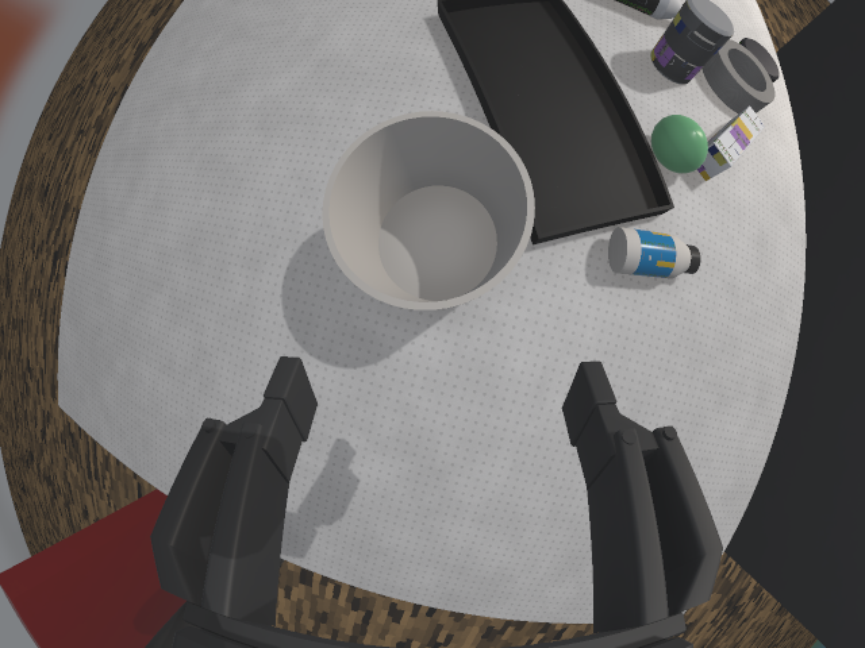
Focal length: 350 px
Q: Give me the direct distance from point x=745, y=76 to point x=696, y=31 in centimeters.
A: 20
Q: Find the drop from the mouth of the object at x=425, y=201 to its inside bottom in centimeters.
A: 12
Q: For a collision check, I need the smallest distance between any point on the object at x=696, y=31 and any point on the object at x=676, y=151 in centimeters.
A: 9
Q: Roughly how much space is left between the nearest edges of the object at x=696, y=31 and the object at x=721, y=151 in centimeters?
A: 7
